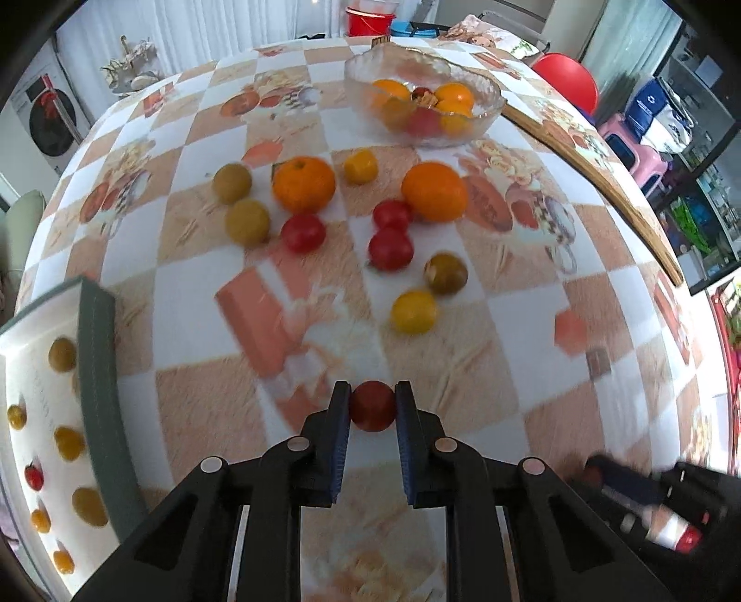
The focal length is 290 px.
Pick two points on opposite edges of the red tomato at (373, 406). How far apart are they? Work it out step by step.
Actual size ≈ 2.2 cm
Edge pixels: (373, 380), (373, 432)
Size in pixels = 432 − 380 = 52 px
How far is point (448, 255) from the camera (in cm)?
13.6
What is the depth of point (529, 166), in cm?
19.7
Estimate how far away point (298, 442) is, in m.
0.08
